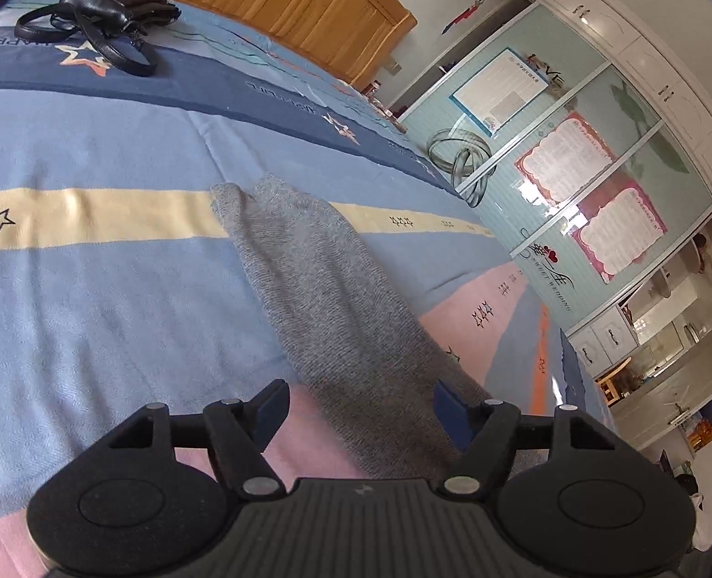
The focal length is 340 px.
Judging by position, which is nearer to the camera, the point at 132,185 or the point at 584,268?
the point at 132,185

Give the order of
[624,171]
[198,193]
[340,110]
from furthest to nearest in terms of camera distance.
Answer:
[624,171]
[340,110]
[198,193]

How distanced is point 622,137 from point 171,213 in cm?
262.7

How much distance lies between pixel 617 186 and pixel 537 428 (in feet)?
8.221

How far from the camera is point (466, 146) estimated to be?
2212 mm

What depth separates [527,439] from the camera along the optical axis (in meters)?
0.082

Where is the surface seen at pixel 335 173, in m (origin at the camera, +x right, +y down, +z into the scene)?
(-0.034, -0.191, 0.545)

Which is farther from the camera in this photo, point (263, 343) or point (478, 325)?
point (478, 325)

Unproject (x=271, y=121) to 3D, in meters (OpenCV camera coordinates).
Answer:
(-0.140, -0.279, 0.509)

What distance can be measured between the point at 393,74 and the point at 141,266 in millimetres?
2402

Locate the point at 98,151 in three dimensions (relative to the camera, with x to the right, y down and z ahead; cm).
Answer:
(-22.2, -12.2, 21.5)

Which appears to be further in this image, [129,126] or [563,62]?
[563,62]

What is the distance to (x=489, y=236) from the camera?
1359 mm

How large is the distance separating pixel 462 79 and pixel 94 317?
104.66 inches

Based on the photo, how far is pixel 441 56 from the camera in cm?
208.3

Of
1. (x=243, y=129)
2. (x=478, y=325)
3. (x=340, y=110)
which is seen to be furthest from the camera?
(x=340, y=110)

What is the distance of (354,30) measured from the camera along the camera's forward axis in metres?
1.249

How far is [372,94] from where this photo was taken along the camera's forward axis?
1.760 meters

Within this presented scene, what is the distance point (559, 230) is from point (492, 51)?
141.2 centimetres

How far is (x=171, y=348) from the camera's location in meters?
0.176

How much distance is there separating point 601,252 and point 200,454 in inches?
98.18

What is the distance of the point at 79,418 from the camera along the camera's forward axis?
0.112 meters

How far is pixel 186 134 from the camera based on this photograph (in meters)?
0.321
